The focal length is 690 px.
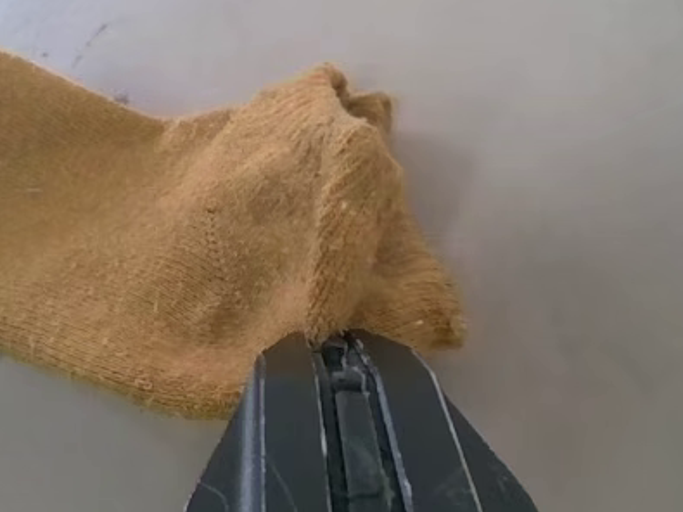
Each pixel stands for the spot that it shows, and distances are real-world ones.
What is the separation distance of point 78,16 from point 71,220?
0.120 metres

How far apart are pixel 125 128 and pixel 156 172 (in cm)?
2.0

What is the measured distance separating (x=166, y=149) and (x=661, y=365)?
0.380 feet

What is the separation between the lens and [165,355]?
120mm

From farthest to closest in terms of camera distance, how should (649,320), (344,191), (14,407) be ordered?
(14,407)
(649,320)
(344,191)

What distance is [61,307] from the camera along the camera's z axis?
0.137m

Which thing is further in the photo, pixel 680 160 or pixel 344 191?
pixel 680 160

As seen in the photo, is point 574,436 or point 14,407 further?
point 14,407

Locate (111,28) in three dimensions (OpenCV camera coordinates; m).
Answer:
(-0.079, -0.079, 0.231)

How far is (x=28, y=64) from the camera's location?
16.9 cm

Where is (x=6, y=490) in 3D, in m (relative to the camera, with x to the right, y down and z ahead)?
(-0.087, 0.061, 0.167)

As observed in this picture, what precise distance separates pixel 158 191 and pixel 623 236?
0.098 metres

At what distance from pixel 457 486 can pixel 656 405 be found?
0.239 feet

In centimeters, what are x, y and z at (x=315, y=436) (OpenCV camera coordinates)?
(-0.3, 1.8, 6.6)

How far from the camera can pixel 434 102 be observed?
16.7cm

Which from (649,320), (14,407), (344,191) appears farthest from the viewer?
(14,407)

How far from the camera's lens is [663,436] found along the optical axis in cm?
11.9

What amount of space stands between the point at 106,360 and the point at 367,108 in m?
0.082

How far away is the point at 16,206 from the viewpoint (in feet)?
0.531

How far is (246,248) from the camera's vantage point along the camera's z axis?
12.3 cm

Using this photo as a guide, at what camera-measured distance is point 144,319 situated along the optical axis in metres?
0.126

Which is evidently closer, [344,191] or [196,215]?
[344,191]

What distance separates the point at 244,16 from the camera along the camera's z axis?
0.207 m
